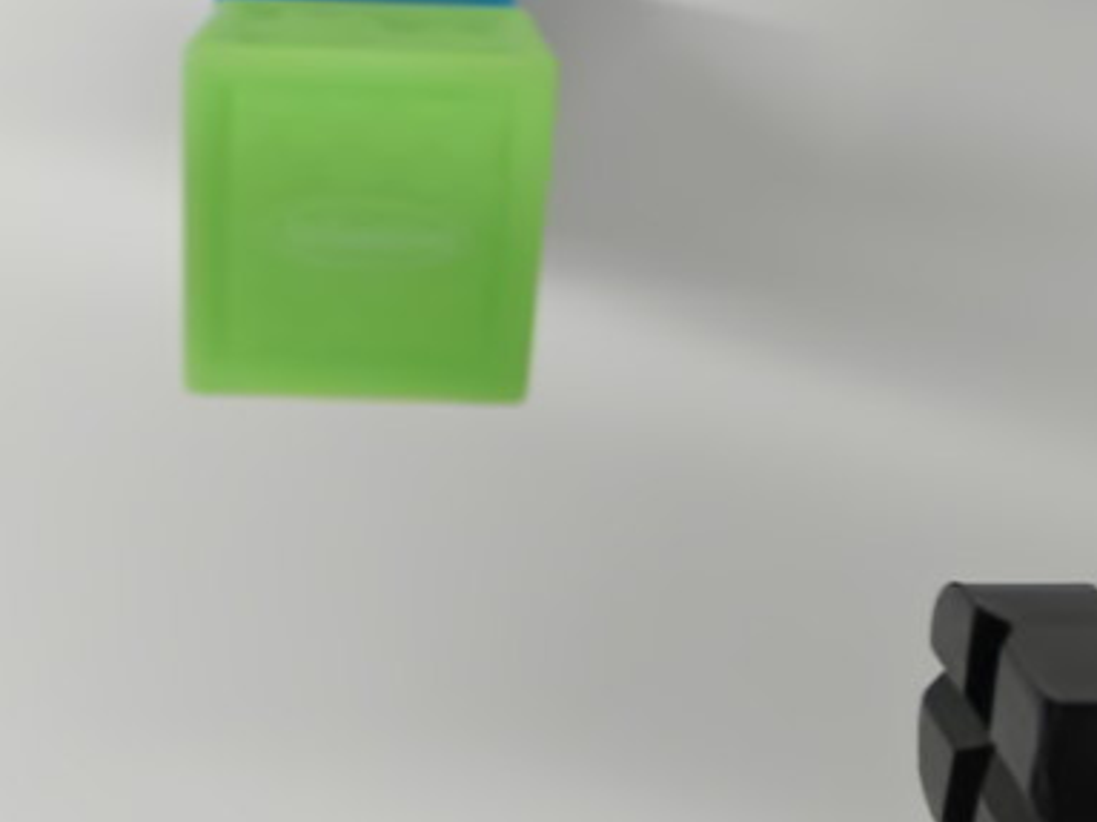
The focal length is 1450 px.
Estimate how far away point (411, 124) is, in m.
0.211
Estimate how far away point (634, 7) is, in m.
0.311
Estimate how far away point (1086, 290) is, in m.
0.330
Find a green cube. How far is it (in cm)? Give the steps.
Pixel: (365, 138)
Edges: (187, 192), (542, 203)
Size in the image = sqrt((542 - 187)^2 + (203 - 192)^2) = 355 px
Actual size: about 5.2 cm
Depth = focal length * actual size / size in the image = 1450 * 5.2 / 355 = 21.2 cm
